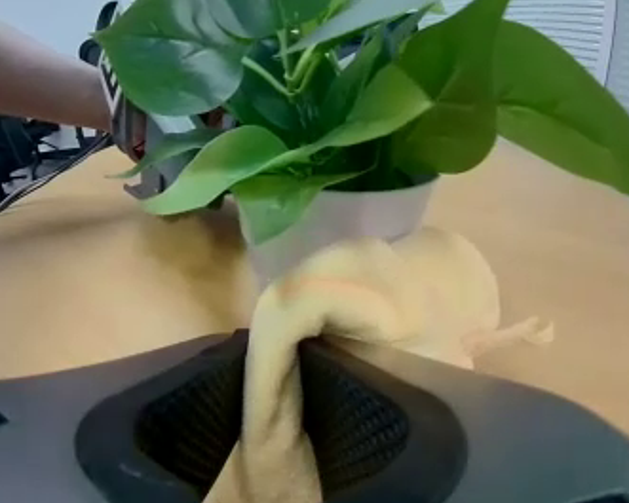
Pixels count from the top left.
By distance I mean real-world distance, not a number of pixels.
point (145, 221) distance from point (54, 29): 322.2 cm
point (223, 78) depth (from camera): 11.4 cm
farthest of point (54, 29) and point (118, 111): Point (54, 29)
point (519, 152) to point (118, 111) straight line: 68.5 cm
